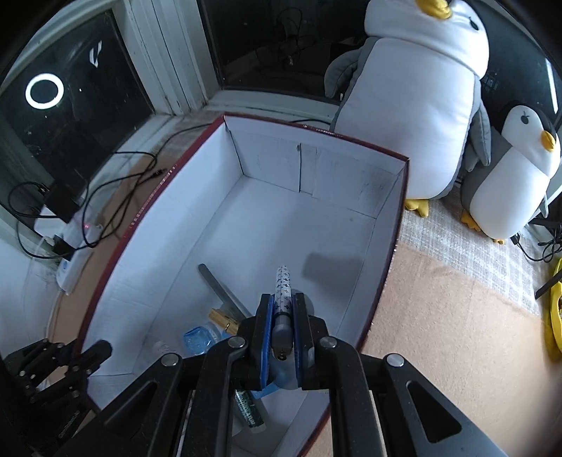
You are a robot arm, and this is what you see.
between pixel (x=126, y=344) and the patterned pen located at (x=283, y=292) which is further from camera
Pixel (x=126, y=344).
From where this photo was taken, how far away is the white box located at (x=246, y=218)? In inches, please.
Roughly 9.8 in.
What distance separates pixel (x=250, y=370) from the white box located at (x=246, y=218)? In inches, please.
Roughly 7.8 in.
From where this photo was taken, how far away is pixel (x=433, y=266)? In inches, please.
Roughly 8.2 in.
